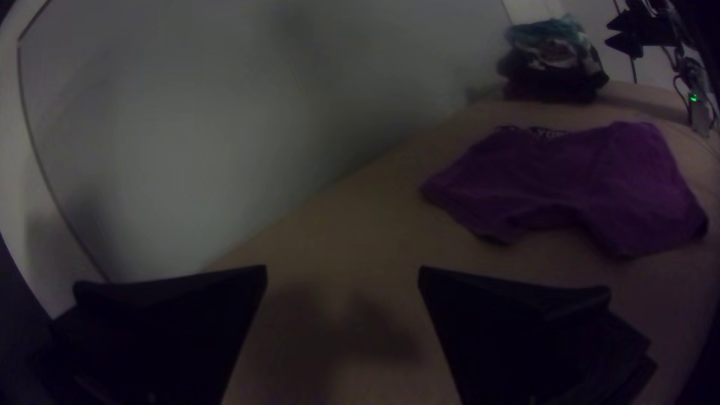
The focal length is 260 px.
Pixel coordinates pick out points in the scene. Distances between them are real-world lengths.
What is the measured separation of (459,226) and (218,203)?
0.57 meters

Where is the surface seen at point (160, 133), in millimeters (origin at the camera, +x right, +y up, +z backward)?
(-444, 182, -499)

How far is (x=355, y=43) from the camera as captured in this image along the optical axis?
0.62 metres

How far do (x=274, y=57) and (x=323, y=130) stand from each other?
0.24 meters

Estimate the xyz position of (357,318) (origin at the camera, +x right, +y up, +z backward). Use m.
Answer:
(0.014, -0.104, -0.227)

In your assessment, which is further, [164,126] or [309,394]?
[164,126]

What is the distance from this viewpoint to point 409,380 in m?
0.15

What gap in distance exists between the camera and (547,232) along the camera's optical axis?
0.631ft

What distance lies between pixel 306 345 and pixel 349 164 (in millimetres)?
566

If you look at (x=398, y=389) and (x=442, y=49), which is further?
(x=442, y=49)

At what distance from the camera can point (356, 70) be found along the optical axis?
64.5cm

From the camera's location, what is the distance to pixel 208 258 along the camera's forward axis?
2.137 ft

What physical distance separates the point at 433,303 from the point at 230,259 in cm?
45.8

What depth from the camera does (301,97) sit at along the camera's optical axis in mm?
617

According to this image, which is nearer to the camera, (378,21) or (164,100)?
(164,100)

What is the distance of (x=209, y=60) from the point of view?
1.610 ft

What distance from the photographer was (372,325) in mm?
212

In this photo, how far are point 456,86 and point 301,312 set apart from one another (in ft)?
2.87

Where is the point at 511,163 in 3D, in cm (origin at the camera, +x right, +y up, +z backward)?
(22.3, 5.7, -28.4)

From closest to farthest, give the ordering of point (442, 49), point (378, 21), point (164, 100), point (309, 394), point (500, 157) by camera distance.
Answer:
point (309, 394) < point (500, 157) < point (164, 100) < point (378, 21) < point (442, 49)

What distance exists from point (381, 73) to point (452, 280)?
0.73 metres

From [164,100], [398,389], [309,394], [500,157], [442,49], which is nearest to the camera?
[398,389]

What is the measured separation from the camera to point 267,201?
671mm
